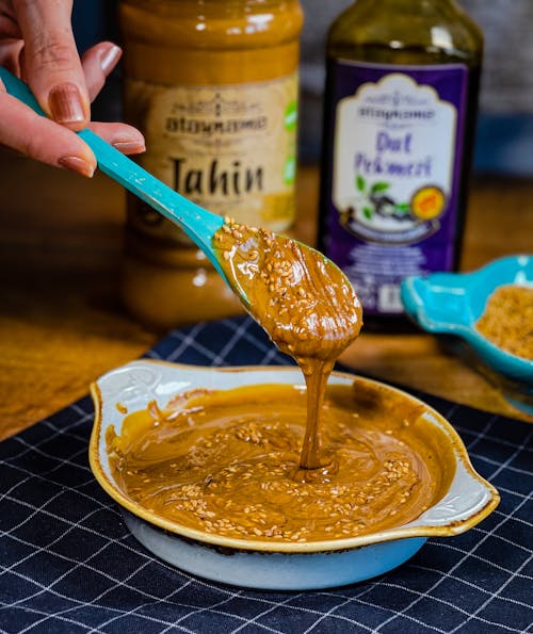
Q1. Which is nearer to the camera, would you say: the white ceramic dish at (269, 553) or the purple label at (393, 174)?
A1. The white ceramic dish

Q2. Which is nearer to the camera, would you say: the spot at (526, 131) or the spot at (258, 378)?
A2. The spot at (258, 378)

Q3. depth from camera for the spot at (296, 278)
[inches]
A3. 26.5 in

